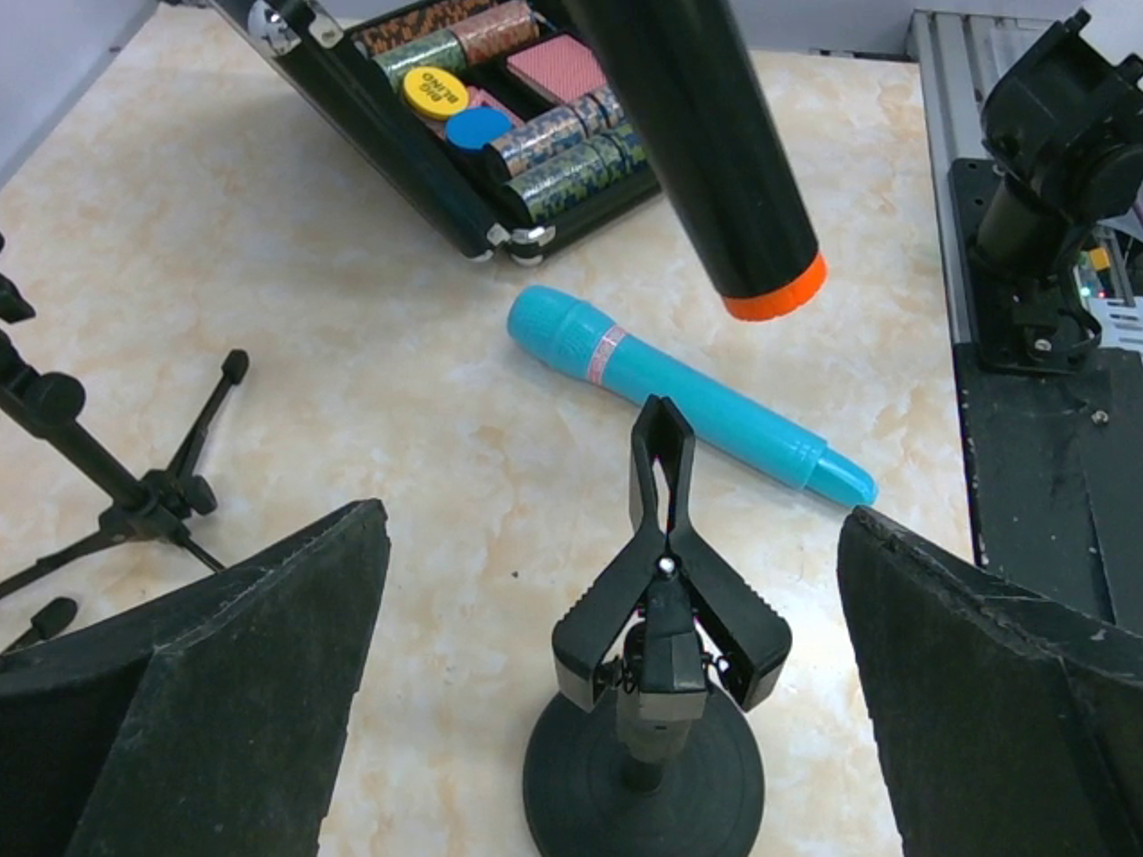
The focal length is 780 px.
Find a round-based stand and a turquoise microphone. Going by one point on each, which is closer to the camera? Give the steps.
Round-based stand: at (694, 820), depth ≈ 34.0 cm
Turquoise microphone: at (561, 327), depth ≈ 45.9 cm
Compare the depths: 34.0 < 45.9
Closer: round-based stand
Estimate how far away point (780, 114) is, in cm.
63.2
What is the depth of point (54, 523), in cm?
43.4
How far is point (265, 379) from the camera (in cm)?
48.8
